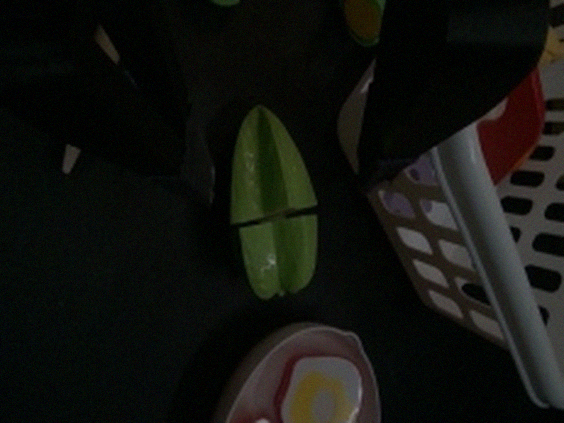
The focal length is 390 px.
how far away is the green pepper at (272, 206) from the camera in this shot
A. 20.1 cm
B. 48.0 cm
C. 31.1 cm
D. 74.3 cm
A
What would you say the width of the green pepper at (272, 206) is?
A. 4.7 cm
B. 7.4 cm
A
